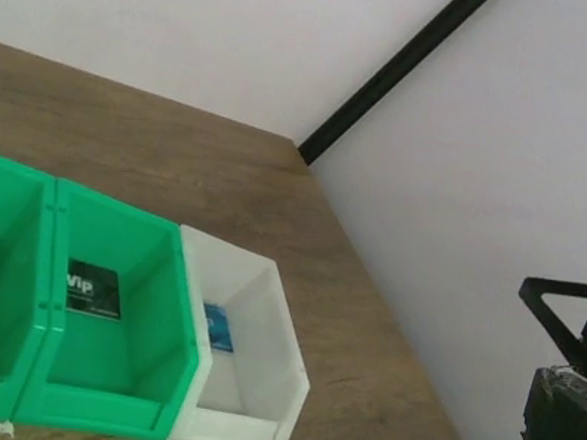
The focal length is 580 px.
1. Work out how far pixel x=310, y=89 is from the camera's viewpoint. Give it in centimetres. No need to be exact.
approximately 96 cm
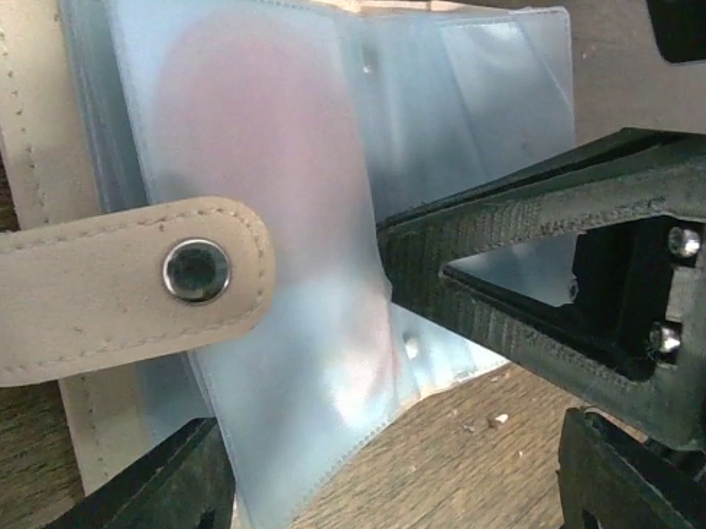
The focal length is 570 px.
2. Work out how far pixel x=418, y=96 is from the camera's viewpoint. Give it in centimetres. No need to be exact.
approximately 14 cm
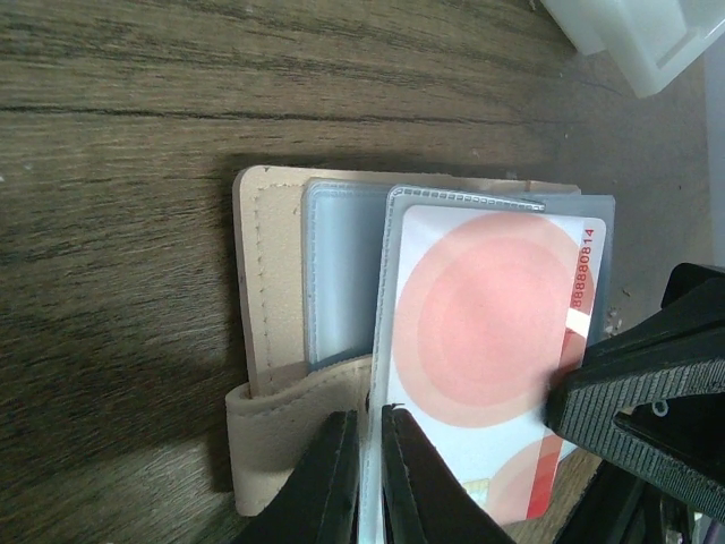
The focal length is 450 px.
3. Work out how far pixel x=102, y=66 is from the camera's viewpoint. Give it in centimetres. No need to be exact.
approximately 7 cm
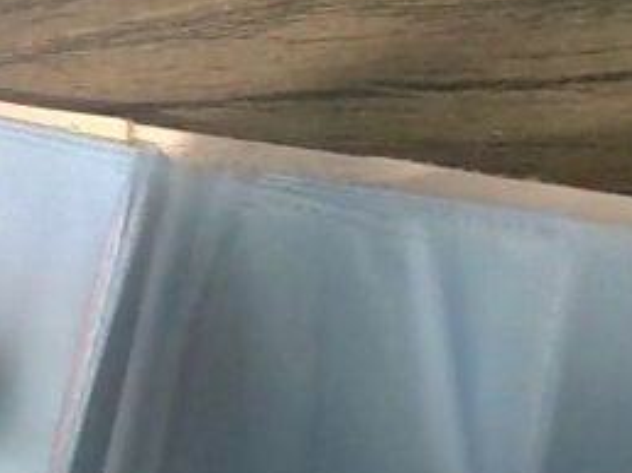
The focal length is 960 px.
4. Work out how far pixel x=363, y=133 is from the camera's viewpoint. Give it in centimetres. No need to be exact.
approximately 12 cm
